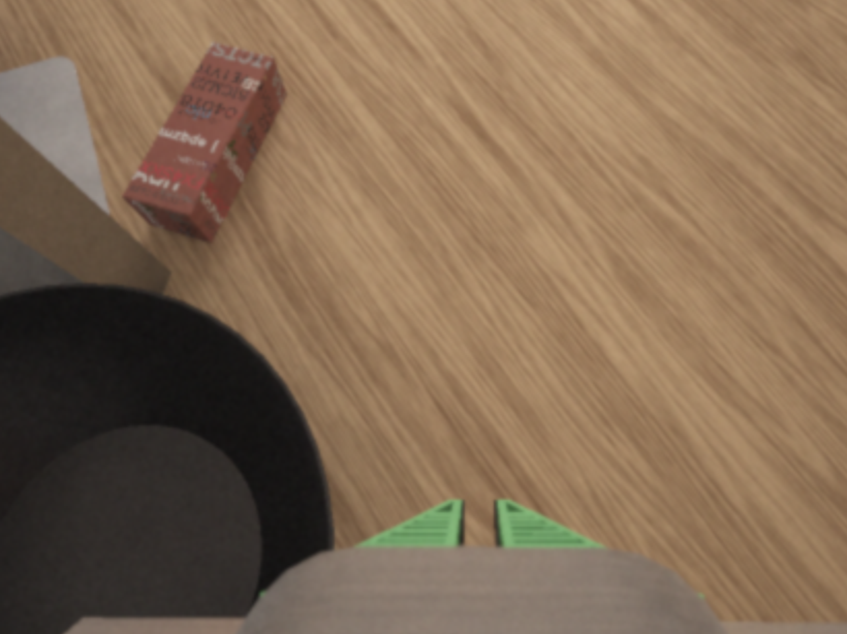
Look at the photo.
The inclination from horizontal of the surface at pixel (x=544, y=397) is 0°.
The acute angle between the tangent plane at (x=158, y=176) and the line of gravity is 90°.
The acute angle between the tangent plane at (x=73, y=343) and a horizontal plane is 59°.
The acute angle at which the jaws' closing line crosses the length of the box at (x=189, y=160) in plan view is 73°.
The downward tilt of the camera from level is 72°.
